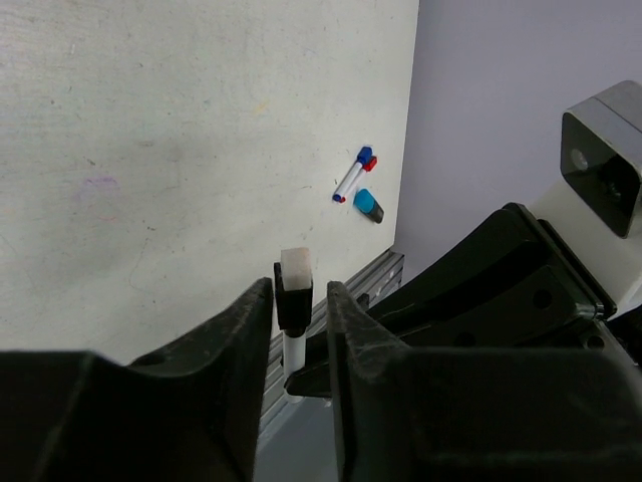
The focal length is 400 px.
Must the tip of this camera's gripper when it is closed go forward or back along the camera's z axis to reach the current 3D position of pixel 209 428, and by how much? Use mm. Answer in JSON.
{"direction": "back", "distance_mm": 85}

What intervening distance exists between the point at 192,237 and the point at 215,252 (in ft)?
0.100

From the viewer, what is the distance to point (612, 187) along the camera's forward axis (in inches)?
5.50

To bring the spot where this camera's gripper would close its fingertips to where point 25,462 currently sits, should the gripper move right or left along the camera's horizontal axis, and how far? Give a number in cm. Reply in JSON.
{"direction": "left", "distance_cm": 1.6}

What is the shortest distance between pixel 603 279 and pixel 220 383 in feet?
0.499

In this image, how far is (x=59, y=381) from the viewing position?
33 mm

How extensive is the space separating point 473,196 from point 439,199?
0.061 meters

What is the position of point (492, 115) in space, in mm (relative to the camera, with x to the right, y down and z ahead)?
(302, -218, 661)

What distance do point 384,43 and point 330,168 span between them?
0.215m

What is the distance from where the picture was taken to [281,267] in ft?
0.412

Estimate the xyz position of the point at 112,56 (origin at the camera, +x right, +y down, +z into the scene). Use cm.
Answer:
(-10.8, -10.1, 21.0)

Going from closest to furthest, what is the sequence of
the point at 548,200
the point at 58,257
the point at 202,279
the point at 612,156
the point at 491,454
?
the point at 491,454 < the point at 612,156 < the point at 548,200 < the point at 58,257 < the point at 202,279

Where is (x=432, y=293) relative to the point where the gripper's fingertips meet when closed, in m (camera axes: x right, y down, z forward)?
(0.058, 0.005, 0.026)

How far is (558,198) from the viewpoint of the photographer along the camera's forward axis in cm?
17.0

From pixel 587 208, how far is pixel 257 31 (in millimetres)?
263

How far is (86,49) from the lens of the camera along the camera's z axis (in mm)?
197

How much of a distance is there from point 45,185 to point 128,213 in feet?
0.165

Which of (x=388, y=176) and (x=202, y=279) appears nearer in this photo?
(x=202, y=279)

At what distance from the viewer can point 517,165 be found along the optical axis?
2.179ft

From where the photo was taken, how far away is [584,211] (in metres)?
0.159

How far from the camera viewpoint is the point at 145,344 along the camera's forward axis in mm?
268

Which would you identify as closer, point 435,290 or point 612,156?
point 612,156

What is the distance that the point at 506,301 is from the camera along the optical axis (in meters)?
0.155

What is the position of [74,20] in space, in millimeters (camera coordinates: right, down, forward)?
(-116, -109, 190)

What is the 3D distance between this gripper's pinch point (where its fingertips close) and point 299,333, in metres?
0.017

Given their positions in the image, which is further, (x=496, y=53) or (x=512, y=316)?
(x=496, y=53)

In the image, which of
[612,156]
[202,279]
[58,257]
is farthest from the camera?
[202,279]
